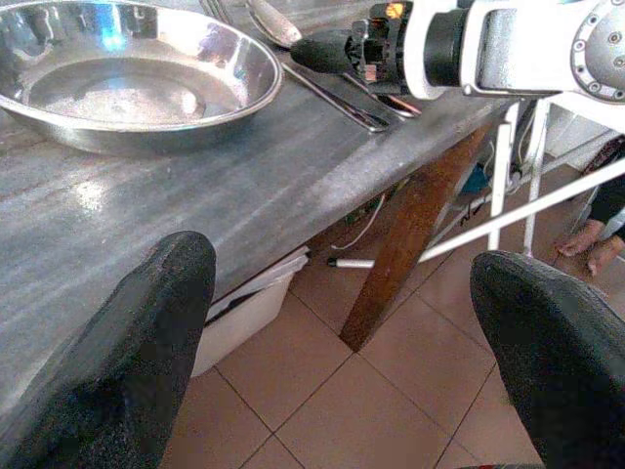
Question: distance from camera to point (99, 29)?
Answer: Approximately 24.3 centimeters

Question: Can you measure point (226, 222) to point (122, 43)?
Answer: Approximately 15.9 centimeters

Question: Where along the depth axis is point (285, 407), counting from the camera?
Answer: Approximately 82.8 centimeters

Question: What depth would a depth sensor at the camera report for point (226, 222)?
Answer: Approximately 18.0 centimeters

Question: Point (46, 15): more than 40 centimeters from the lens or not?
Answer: Nope

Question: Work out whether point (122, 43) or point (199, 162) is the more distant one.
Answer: Point (122, 43)

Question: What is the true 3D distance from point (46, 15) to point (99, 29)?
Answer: Approximately 2.7 centimeters

